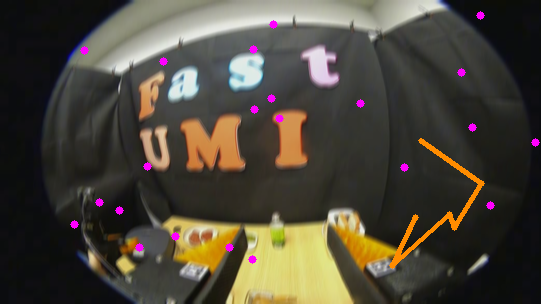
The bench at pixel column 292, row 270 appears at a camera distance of 47 cm.
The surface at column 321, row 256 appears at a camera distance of 54 cm.
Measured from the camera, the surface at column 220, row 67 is 79 cm away.
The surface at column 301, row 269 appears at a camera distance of 47 cm.
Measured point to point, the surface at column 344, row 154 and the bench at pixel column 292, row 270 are 66 cm apart.
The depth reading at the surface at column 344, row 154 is 79 cm.
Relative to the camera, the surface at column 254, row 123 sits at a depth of 82 cm.
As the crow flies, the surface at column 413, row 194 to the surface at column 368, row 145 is 39 cm.
